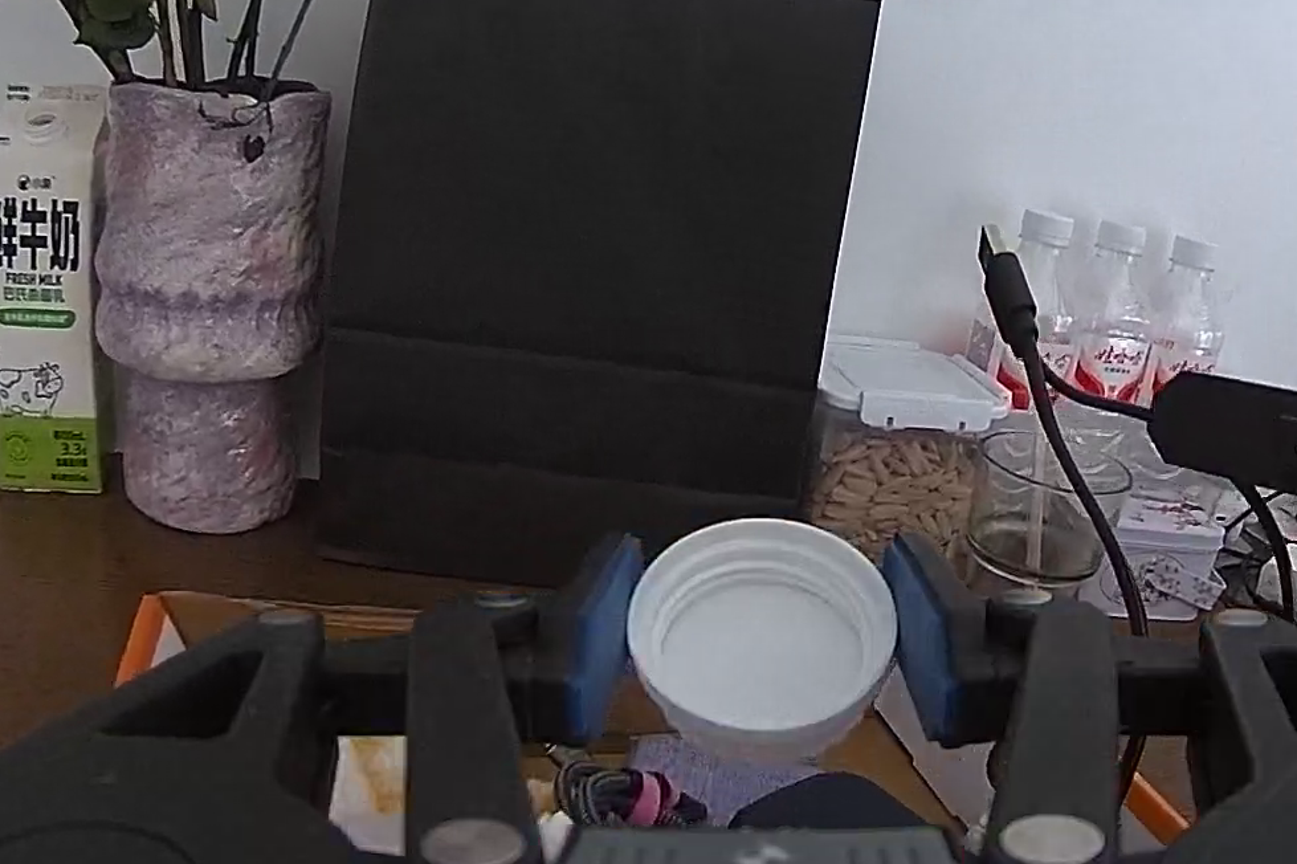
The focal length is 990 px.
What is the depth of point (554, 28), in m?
0.463
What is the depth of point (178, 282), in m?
0.428
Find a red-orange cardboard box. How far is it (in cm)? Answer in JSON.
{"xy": [142, 639], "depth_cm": 27.7}
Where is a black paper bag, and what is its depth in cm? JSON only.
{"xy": [590, 274], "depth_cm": 48.7}
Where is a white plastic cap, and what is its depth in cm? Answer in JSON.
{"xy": [762, 672], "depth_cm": 13.0}
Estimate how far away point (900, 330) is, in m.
0.648
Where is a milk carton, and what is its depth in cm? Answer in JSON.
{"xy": [40, 288], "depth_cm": 44.1}
